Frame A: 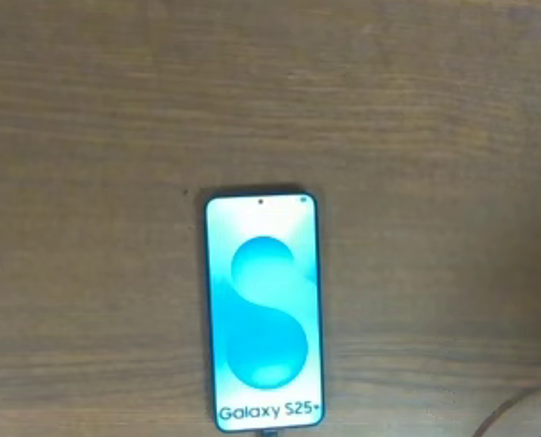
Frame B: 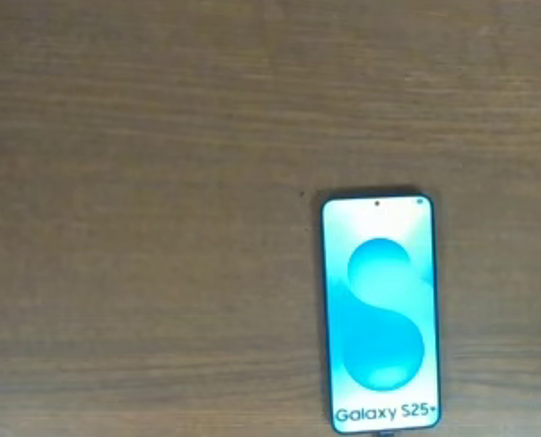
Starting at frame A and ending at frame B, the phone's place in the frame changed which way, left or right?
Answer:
right
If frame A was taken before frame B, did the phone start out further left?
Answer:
yes
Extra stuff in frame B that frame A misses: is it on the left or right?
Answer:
left
